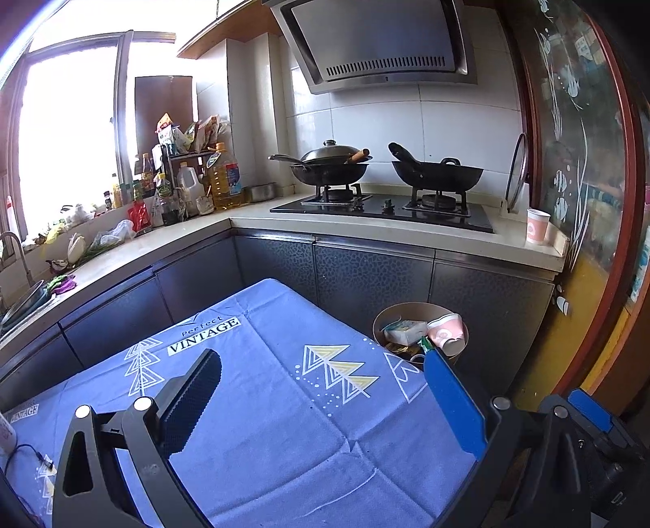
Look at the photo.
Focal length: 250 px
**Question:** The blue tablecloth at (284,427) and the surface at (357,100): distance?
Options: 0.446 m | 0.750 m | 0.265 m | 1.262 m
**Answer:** 1.262 m

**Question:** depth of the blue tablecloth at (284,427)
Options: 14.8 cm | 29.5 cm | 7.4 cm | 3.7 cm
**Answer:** 29.5 cm

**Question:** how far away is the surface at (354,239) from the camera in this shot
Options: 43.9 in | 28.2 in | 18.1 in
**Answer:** 28.2 in

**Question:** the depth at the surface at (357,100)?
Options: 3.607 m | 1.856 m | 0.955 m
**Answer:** 0.955 m

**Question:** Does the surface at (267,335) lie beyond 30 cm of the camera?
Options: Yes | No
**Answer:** Yes

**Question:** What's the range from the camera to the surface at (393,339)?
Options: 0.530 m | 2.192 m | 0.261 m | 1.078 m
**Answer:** 0.530 m

